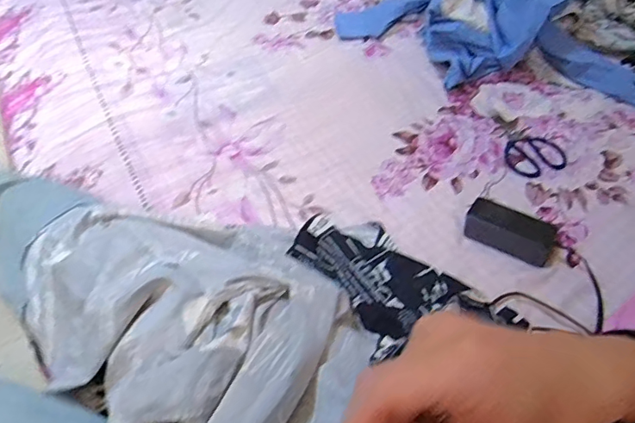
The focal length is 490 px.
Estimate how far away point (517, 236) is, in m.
0.735
